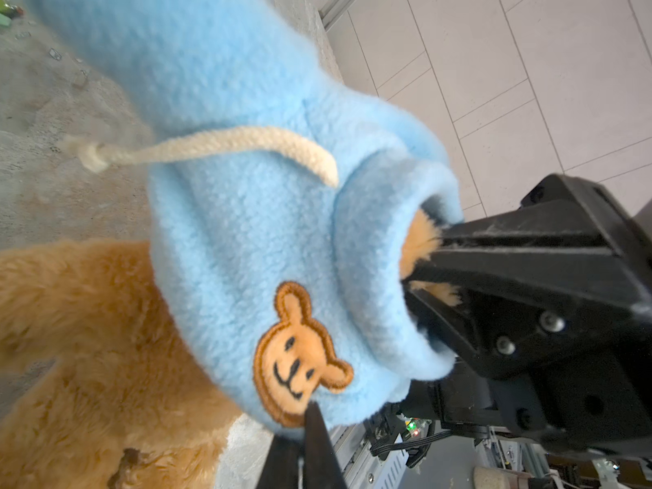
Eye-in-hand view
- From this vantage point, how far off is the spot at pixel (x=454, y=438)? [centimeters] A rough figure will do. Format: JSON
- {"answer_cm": 57}
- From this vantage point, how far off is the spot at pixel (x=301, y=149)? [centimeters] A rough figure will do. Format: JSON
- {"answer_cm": 7}
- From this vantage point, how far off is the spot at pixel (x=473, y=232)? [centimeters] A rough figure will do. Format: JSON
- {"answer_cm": 11}
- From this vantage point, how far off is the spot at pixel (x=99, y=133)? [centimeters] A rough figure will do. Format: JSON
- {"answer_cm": 22}
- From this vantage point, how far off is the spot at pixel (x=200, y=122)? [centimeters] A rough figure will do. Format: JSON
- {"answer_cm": 6}
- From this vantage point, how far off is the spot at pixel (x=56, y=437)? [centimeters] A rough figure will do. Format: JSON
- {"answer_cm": 10}
